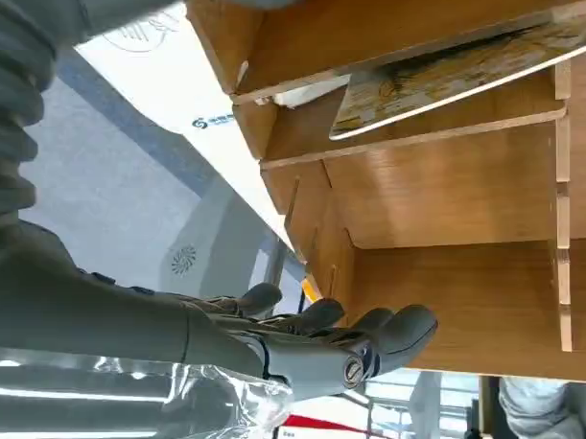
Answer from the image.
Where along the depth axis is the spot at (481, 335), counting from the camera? 17.9cm.
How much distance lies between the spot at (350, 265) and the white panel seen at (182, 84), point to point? 12.9cm.
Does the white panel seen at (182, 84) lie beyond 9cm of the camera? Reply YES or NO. YES.
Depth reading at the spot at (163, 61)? 20.4cm.
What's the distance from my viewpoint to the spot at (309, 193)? 18.4cm.
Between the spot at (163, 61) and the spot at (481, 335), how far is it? 19.6cm.
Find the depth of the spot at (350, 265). 22.3cm.
